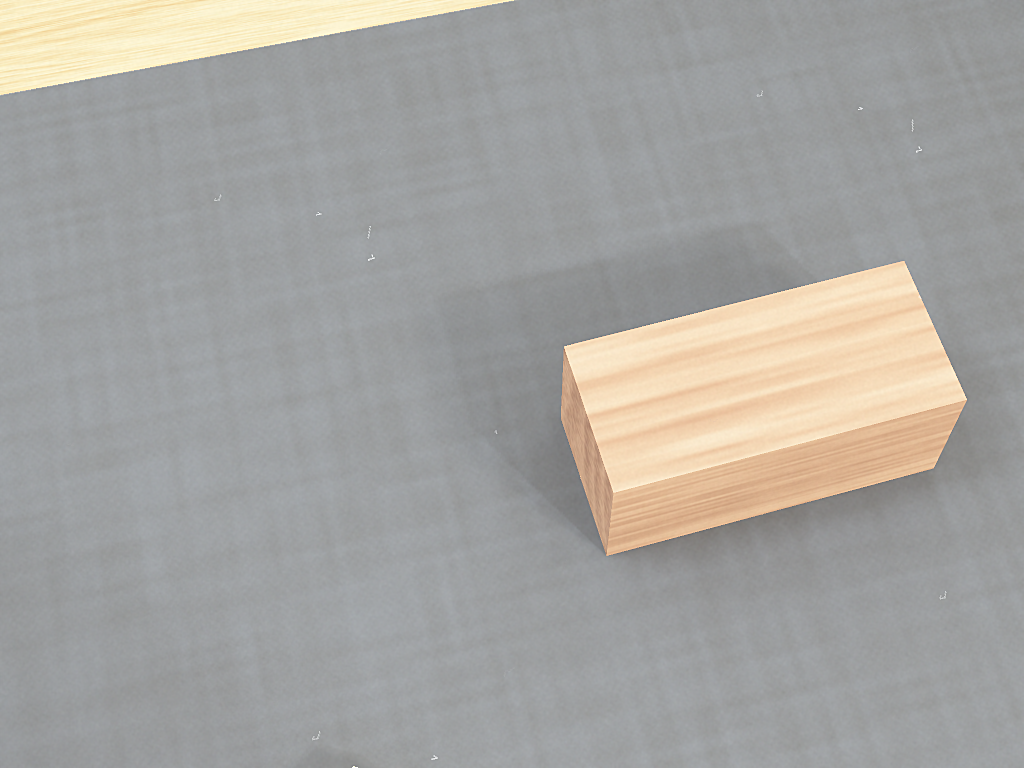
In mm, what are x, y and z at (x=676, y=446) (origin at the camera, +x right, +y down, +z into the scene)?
(38, 14, 407)

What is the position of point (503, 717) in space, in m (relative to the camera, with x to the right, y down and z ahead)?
(-0.002, 0.078, 0.416)

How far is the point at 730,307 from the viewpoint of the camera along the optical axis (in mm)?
424

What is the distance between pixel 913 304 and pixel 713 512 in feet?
0.227

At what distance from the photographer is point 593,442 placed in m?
0.411

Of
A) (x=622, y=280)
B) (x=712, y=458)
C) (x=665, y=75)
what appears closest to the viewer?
(x=712, y=458)

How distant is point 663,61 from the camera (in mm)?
505

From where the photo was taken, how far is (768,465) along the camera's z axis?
16.26 inches

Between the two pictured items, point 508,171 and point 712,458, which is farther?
point 508,171

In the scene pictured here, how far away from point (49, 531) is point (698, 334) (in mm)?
167

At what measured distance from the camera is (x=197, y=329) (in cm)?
46.5

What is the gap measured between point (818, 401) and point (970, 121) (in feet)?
0.417

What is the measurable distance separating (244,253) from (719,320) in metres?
0.134

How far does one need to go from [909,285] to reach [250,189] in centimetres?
18.0

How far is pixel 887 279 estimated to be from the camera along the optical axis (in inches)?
16.82

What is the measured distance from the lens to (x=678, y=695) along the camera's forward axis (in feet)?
1.373

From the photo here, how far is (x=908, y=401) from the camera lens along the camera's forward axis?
41.2 centimetres

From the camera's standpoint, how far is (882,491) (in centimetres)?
44.3

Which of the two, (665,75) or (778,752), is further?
(665,75)

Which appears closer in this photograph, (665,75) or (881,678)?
(881,678)

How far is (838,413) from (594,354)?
58mm

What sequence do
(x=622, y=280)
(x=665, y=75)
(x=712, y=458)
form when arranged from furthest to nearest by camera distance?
(x=665, y=75) → (x=622, y=280) → (x=712, y=458)

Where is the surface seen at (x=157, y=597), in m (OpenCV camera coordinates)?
(-0.086, 0.052, 0.431)
